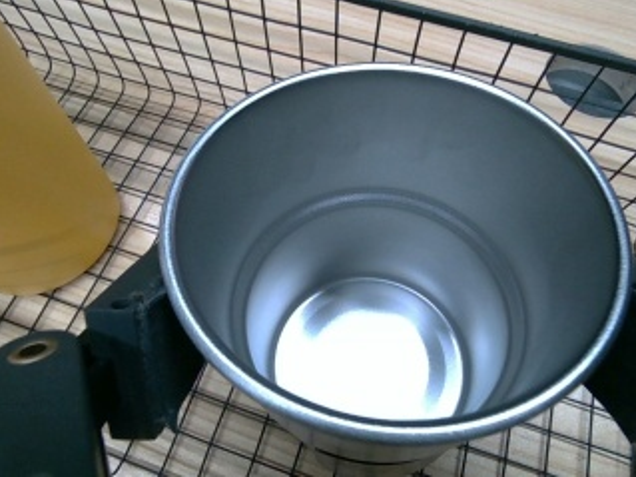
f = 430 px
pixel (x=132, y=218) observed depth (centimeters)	17.8
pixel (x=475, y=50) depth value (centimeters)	21.7
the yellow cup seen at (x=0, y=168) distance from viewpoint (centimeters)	11.5
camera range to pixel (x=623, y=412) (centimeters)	6.9
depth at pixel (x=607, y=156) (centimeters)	18.8
